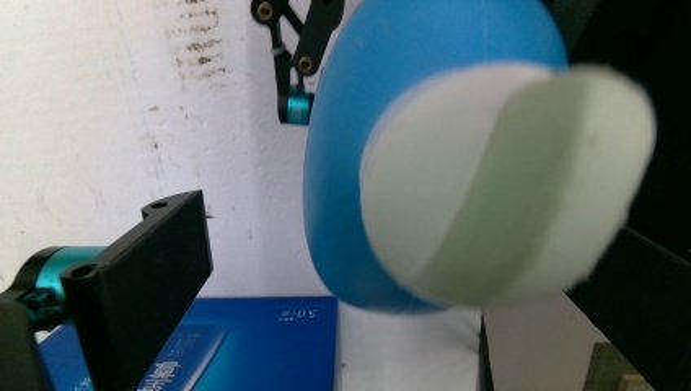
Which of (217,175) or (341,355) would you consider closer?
(217,175)

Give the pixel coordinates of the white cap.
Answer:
(506, 184)

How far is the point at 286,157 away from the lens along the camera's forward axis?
12.19 inches

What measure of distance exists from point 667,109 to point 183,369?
42.8 centimetres

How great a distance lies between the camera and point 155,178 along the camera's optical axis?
316 millimetres

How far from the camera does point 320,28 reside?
0.419ft

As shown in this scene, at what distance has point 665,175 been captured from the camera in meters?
0.287

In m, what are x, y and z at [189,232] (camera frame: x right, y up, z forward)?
(-0.039, -0.009, 0.089)

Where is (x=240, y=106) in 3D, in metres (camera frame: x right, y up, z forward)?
(-0.089, 0.075, 0.298)

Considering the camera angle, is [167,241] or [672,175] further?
[672,175]

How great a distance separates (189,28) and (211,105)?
0.199 feet

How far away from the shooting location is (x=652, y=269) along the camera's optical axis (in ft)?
0.223

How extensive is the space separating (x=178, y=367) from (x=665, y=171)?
0.414 meters

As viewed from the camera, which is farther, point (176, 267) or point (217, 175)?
point (217, 175)

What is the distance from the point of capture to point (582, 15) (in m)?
0.334

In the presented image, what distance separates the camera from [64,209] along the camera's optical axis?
0.326 metres

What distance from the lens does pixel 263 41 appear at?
283 mm

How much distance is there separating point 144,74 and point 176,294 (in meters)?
0.275
